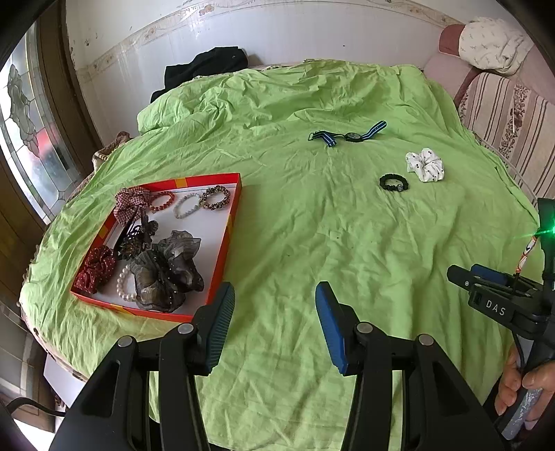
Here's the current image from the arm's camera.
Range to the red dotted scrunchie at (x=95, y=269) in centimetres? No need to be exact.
~24 cm
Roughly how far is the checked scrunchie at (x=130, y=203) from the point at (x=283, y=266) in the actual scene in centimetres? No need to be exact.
~32 cm
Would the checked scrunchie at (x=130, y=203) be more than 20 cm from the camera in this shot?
yes
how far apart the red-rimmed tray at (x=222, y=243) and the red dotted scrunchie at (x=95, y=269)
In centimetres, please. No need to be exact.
~22 cm
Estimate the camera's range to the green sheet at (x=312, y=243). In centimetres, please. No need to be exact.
~28 cm
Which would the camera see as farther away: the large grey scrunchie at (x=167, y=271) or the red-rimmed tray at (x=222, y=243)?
the red-rimmed tray
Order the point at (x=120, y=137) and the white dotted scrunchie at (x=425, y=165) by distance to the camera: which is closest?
the white dotted scrunchie at (x=425, y=165)
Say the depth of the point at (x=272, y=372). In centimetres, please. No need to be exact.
~17 cm
